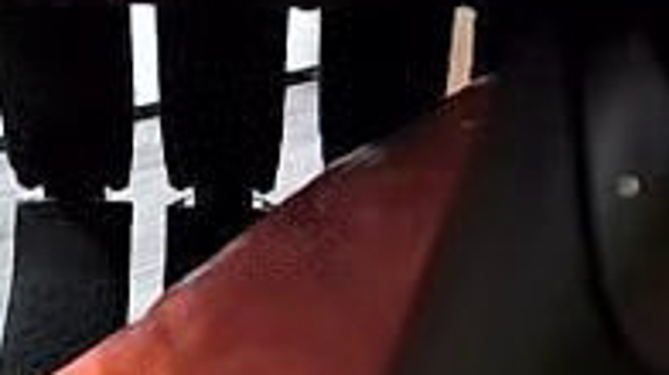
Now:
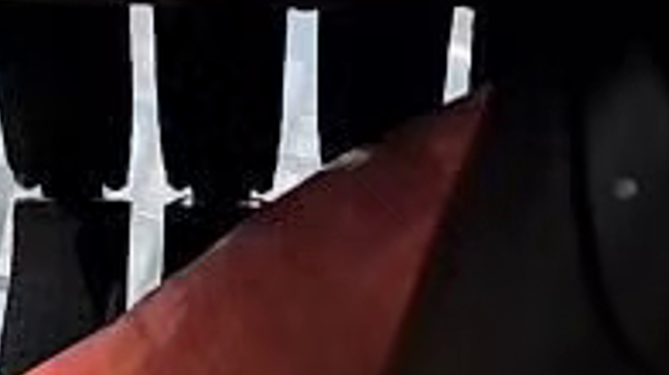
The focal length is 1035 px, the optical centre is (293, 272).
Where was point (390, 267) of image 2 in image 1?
on the gripper
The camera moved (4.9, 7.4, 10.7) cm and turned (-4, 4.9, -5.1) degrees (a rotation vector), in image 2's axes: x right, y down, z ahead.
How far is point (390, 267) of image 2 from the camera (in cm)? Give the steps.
Match in image 1: it moves with the camera, so can't triangulate
Depth ≈ 8.8 cm
